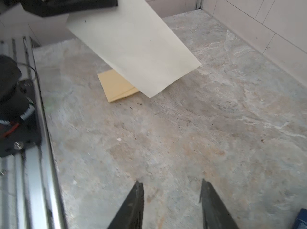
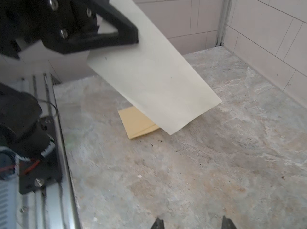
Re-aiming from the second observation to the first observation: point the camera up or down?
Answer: down
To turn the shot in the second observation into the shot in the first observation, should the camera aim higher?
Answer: no
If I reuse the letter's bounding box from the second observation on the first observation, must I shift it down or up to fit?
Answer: up
